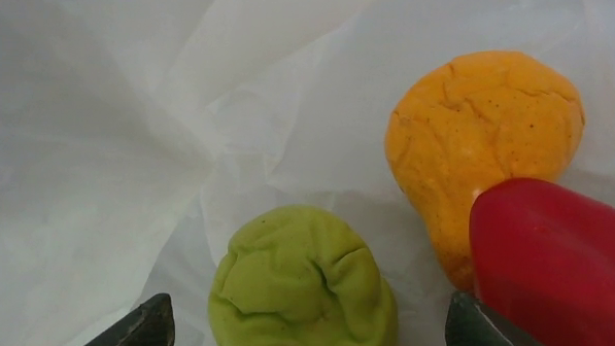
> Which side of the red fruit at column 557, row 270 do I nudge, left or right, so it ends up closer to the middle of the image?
Right.
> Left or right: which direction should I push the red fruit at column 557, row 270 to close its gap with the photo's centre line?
Left.
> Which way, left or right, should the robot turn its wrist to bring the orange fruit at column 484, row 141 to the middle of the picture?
Right.
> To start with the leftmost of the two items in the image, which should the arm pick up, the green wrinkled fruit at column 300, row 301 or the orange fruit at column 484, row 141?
The green wrinkled fruit.
